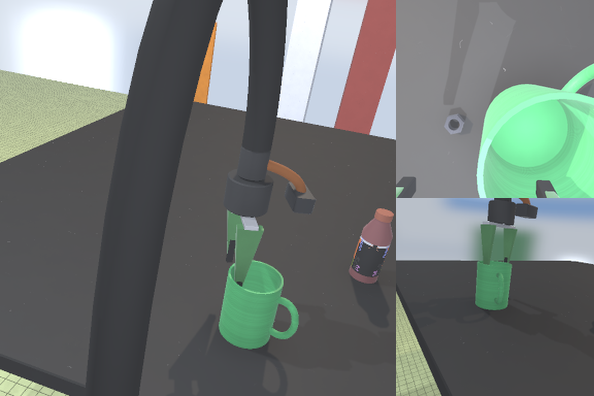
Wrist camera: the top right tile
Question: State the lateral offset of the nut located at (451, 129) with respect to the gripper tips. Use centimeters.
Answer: Left: 2.6 centimeters

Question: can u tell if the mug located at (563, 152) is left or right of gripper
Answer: Right

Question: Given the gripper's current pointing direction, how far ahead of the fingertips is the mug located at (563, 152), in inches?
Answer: Around 2.2 inches

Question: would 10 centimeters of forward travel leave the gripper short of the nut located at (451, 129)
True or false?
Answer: False

